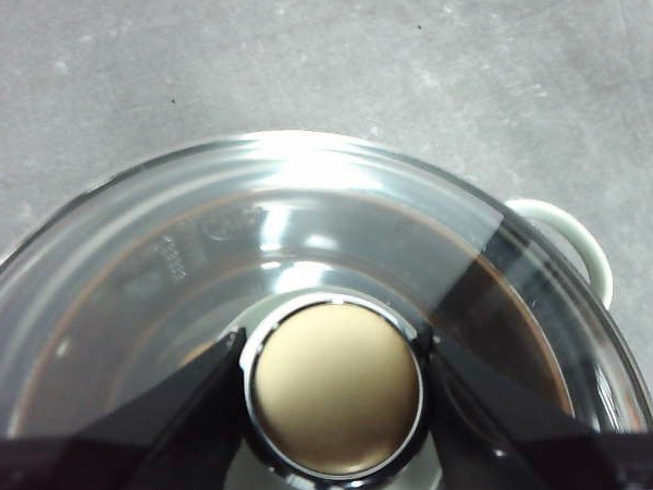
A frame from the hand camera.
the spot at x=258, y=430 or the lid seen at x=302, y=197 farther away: lid seen at x=302, y=197
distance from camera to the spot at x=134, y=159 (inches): 14
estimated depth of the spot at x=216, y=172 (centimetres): 21
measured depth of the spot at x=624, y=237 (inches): 15
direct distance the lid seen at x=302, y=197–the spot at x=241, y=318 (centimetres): 8
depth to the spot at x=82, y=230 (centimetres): 19
